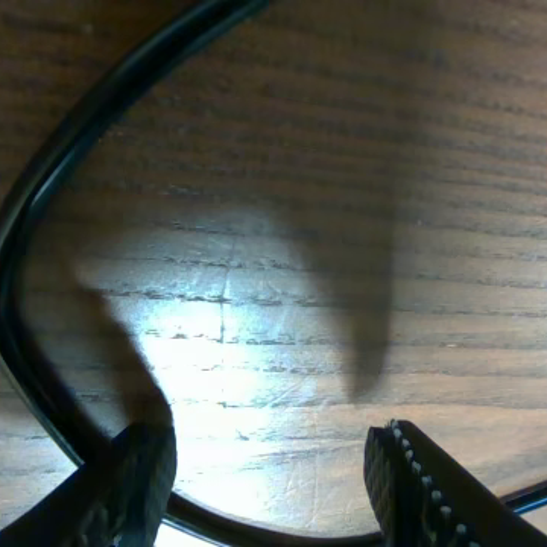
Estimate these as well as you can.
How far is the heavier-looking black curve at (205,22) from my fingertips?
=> Around 7.4 centimeters.
